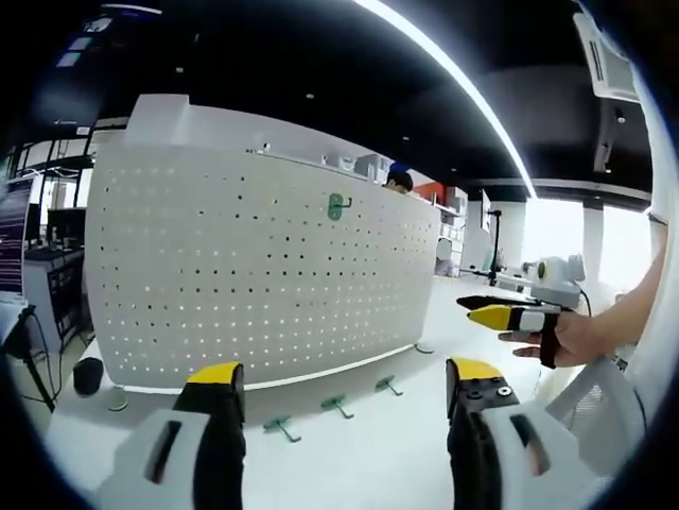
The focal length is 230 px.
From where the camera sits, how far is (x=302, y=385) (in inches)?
14.03

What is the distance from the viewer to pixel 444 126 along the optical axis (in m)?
2.628

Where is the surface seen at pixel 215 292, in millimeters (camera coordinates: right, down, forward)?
(-176, 46, 272)

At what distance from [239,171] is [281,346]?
0.277 meters

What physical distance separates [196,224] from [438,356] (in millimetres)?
584

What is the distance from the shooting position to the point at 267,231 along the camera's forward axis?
0.996ft

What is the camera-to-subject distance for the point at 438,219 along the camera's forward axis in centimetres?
53.9

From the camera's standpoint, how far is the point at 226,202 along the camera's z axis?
10.38 inches

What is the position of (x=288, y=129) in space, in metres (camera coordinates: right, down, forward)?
(-0.744, -1.765, 2.610)

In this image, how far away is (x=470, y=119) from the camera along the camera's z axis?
90.90 inches

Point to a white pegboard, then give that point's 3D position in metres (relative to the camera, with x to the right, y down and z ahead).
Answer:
(255, 276), at (-0.125, 0.024, 0.303)

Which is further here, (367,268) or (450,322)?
(450,322)

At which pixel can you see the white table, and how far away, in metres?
(422, 400), 0.331 metres

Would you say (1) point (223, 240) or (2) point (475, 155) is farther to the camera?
(2) point (475, 155)

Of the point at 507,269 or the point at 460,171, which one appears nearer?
the point at 507,269

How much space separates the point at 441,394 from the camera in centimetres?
34.1

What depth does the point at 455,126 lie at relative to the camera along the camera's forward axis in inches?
101.22

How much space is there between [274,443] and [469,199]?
586.0 cm

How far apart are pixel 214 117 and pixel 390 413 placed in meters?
3.157
